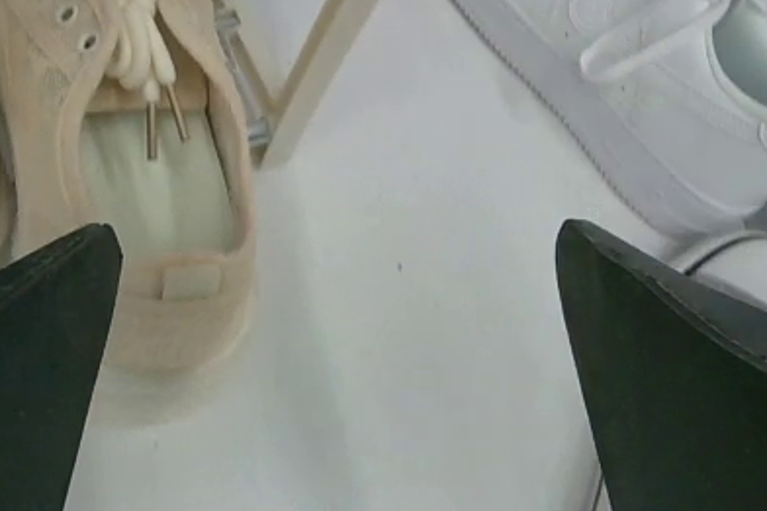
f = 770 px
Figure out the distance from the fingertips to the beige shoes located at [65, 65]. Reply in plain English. That's about 13.5 cm.
